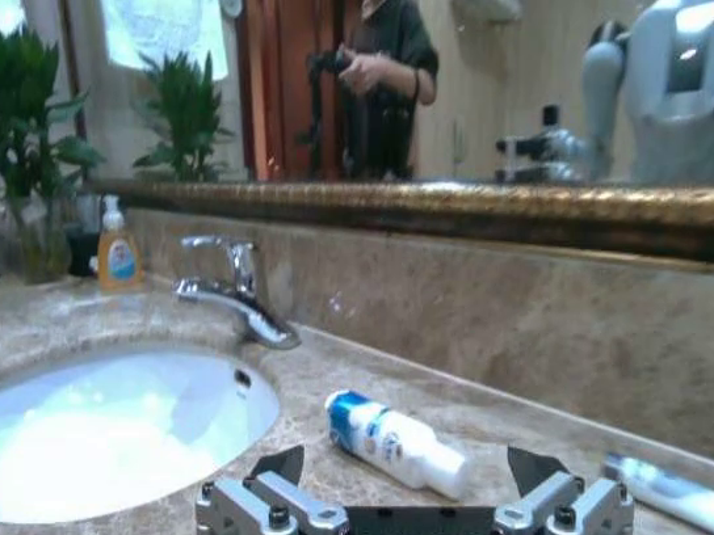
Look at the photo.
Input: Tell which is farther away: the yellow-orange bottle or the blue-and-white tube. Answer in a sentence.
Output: That would be the yellow-orange bottle.
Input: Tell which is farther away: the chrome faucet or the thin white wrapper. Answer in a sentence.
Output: That would be the chrome faucet.
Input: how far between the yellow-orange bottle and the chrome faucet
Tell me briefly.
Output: Around 22.3in.
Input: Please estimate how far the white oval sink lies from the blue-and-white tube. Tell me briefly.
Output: Just about 14.2in.
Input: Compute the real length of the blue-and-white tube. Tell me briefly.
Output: Approximately 5.6in.
